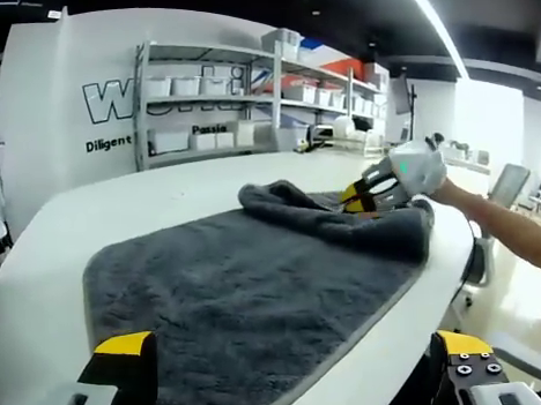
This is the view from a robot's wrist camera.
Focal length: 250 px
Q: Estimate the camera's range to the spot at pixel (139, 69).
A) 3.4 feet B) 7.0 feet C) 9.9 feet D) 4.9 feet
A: B) 7.0 feet
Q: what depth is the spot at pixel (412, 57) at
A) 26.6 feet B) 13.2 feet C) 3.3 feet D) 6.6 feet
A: B) 13.2 feet
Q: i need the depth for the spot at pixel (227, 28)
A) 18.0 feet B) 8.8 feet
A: B) 8.8 feet
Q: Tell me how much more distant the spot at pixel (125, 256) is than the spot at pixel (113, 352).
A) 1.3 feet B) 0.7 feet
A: B) 0.7 feet
